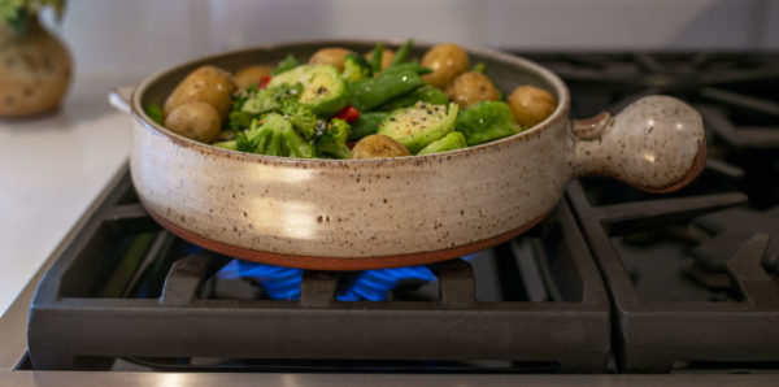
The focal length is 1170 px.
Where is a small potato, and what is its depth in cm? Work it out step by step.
Pixel: (203, 90)
Endpoints: (168, 98), (234, 85)
Apparent span = sqrt((234 - 168)**2 + (98 - 85)**2) = 67 px
True span ~ 4.7 cm
Distance = focal length * true span / apparent span = 1170 * 4.7 / 67 = 82.1 cm
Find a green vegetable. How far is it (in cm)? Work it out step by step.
Pixel: (420, 125)
Endpoints: (379, 133), (456, 117)
Apparent span = sqrt((456 - 379)**2 + (133 - 117)**2) = 79 px
True span ~ 5.1 cm
Distance = focal length * true span / apparent span = 1170 * 5.1 / 79 = 75.5 cm
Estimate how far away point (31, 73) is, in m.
1.085
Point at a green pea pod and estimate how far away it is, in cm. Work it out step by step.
Pixel: (383, 88)
Endpoints: (351, 101), (418, 75)
Apparent span = sqrt((418 - 351)**2 + (101 - 75)**2) = 72 px
True span ~ 5.0 cm
Distance = focal length * true span / apparent span = 1170 * 5.0 / 72 = 81.2 cm
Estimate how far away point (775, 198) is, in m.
0.906
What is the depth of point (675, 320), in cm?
66.8
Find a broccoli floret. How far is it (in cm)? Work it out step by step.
Pixel: (274, 139)
Endpoints: (239, 134), (313, 147)
Apparent span = sqrt((313 - 239)**2 + (147 - 134)**2) = 75 px
True span ~ 4.6 cm
Distance = focal length * true span / apparent span = 1170 * 4.6 / 75 = 71.8 cm
